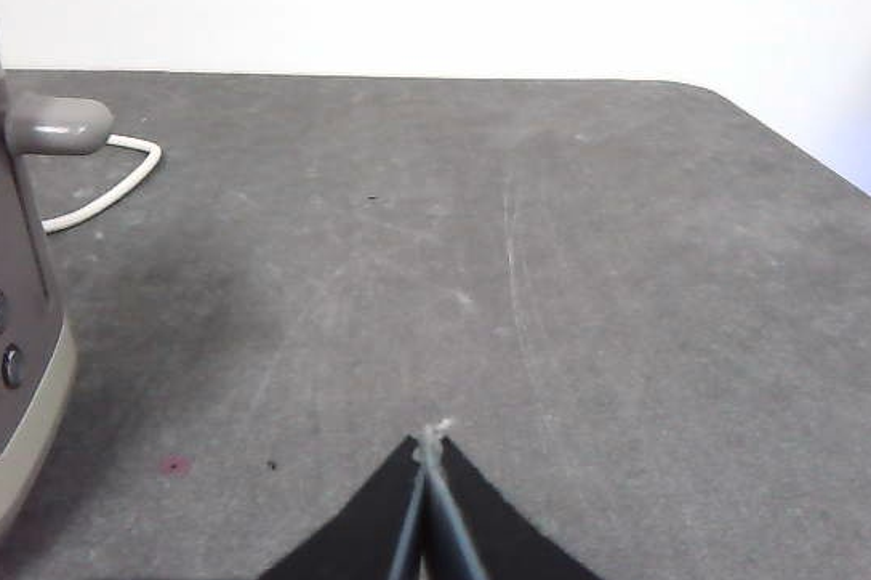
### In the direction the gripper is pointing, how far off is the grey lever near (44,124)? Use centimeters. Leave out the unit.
11.2

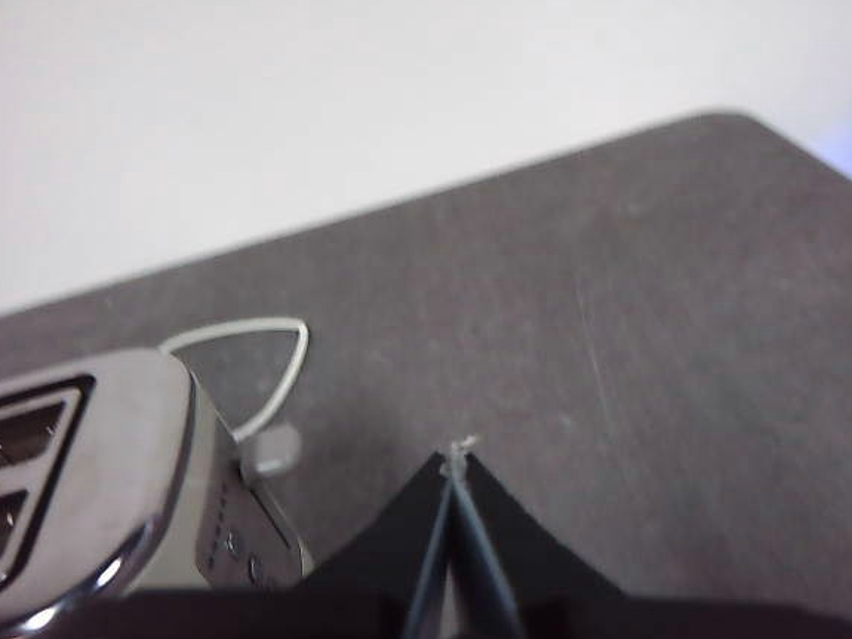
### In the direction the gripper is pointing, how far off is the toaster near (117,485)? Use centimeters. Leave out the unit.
10.0

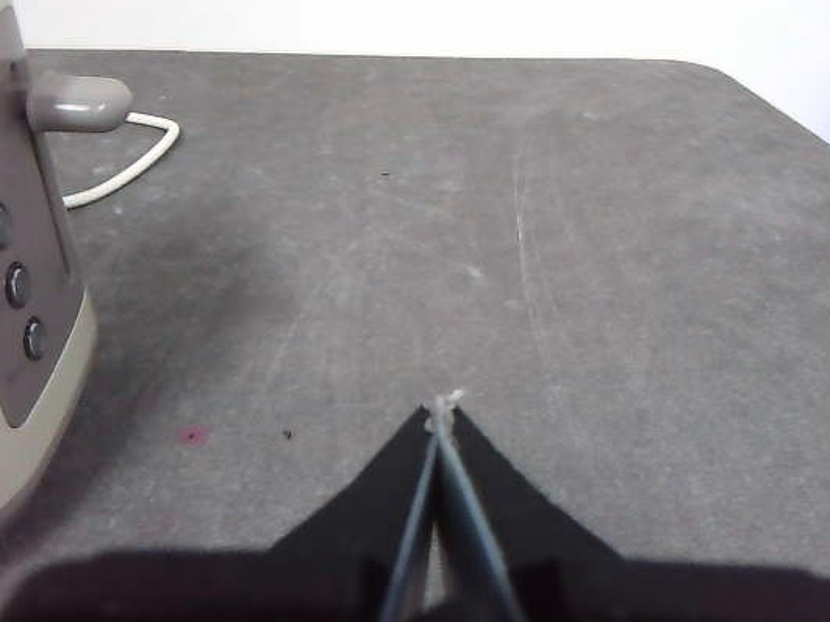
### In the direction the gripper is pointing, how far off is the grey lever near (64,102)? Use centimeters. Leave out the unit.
11.2

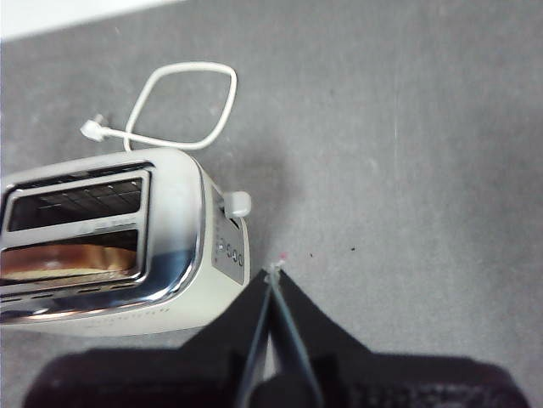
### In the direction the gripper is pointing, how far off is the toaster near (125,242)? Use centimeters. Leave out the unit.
20.3

